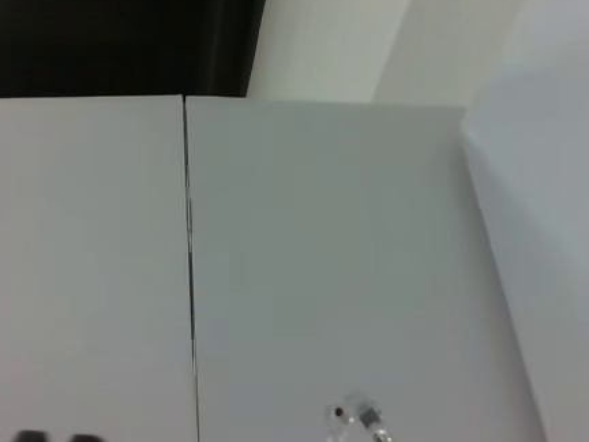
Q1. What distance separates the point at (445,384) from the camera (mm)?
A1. About 872 mm.

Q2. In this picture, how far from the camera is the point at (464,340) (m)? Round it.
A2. About 0.90 m.

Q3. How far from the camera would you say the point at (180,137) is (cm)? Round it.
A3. About 100 cm.

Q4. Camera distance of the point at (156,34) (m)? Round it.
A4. About 2.99 m.

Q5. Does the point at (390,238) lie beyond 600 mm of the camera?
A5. Yes.

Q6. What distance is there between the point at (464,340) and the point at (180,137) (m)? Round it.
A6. About 0.41 m.

